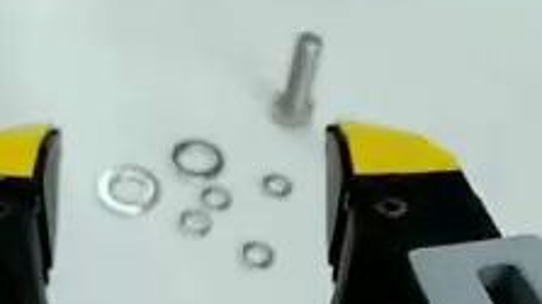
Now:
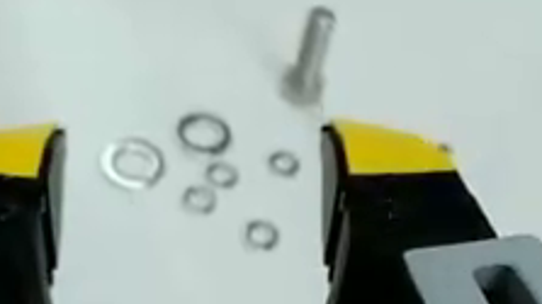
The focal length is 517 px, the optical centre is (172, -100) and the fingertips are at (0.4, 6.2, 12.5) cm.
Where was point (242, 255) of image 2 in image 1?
[238, 274]
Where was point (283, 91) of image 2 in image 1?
[274, 115]
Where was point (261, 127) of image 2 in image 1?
[253, 151]
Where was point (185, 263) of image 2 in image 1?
[182, 283]
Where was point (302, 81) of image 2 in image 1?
[292, 105]
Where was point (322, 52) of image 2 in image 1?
[310, 76]
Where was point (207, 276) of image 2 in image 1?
[204, 294]
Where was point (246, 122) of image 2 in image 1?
[239, 147]
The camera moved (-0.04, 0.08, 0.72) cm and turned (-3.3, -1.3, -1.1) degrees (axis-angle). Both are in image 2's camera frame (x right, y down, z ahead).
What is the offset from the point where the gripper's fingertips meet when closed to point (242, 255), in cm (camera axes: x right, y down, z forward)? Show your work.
Match in image 1: (238, 274)
Lens distortion: too large to triangulate
Estimated depth ≈ 21.0 cm
Right of the camera ≈ 3.5 cm
Down from the camera ≈ 17.6 cm
Offset = (right, down, depth) − fingertips = (3.5, 17.6, 21.0) − (0.4, 6.2, 12.5) = (3.1, 11.4, 8.5) cm
Between the fingers? no
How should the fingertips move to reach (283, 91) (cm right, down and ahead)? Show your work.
Match in image 1: (274, 115)
Lens distortion: too large to triangulate
Estimated depth ≈ 33.2 cm
Right of the camera ≈ 7.6 cm
Down from the camera ≈ 13.1 cm
Offset = (right, down, depth) − fingertips = (7.6, 13.1, 33.2) − (0.4, 6.2, 12.5) = (7.2, 6.9, 20.7) cm
Between the fingers? no
